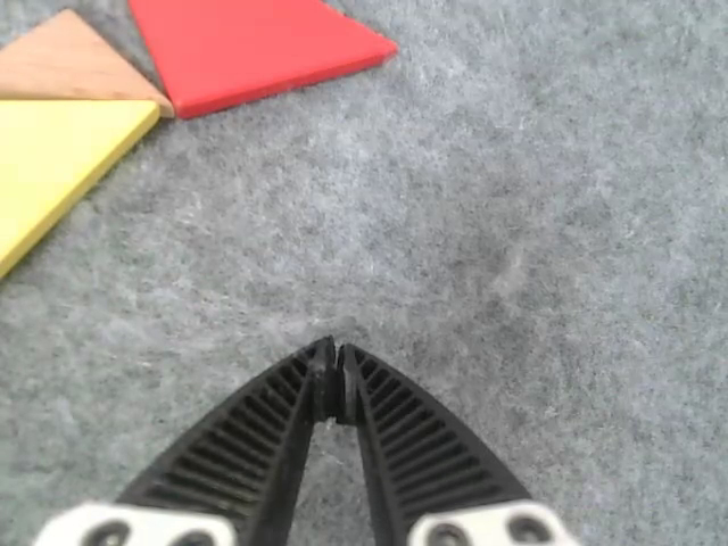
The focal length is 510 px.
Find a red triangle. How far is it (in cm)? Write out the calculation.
Location: (257, 46)
Edge pixels: (152, 59), (385, 59)
Size in the image = 385 − 152 = 233 px
True size ≈ 6.6 cm
Depth = focal length × true size / size in the image = 510 × 6.6 / 233 = 14.4 cm
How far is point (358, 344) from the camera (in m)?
0.148
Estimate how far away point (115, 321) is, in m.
0.130
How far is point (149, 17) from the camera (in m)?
0.137
